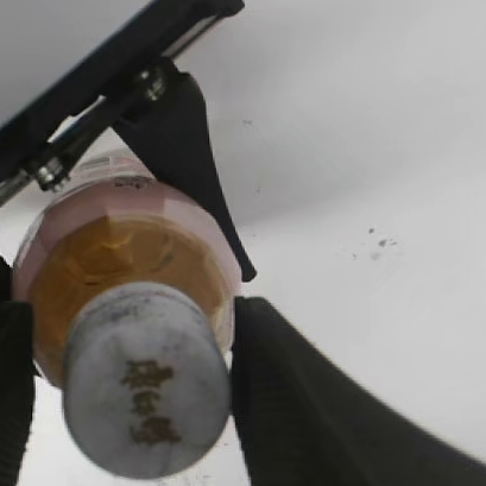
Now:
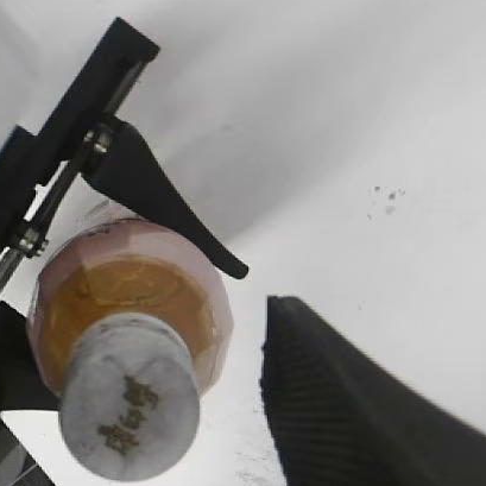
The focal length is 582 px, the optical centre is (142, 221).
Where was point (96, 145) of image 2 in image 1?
[148, 90]
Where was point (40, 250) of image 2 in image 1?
[59, 185]
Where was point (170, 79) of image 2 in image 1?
[206, 52]
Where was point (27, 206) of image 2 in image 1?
[52, 132]
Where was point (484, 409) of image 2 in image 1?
hidden
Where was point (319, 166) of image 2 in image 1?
[323, 190]
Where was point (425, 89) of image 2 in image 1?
[449, 146]
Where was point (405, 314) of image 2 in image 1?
[357, 358]
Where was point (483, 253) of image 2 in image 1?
[447, 321]
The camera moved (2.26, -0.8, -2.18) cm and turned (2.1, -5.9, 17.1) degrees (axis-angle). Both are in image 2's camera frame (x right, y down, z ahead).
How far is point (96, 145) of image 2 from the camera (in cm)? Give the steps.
In image 1: (148, 90)
Lens distortion: small
Without the rotation = (148, 90) rotated by (-2.1, 5.9, -17.1) degrees = (171, 107)
Shift in x = 171 − 96 = 75 px
Pixels from centre = 171 − 142 = 29 px
Depth = (focal length × move right − pixels from centre × move ahead) / shift = (582 × 2.26 − 29 × (-2.18)) / 75 = (1315.32 − (-63.22)) / 75 = 1378.54 / 75 = 18.4 cm
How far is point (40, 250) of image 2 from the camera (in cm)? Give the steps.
In image 1: (59, 185)
Lens distortion: small
Without the rotation = (59, 185) rotated by (-2.1, 5.9, -17.1) degrees = (115, 223)
Shift in x = 115 − 40 = 75 px
Pixels from centre = 115 − 142 = -27 px
Depth = (focal length × move right − pixels from centre × move ahead) / shift = (582 × 2.26 − (-27) × (-2.18)) / 75 = (1315.32 − 58.86) / 75 = 1256.46 / 75 = 16.8 cm
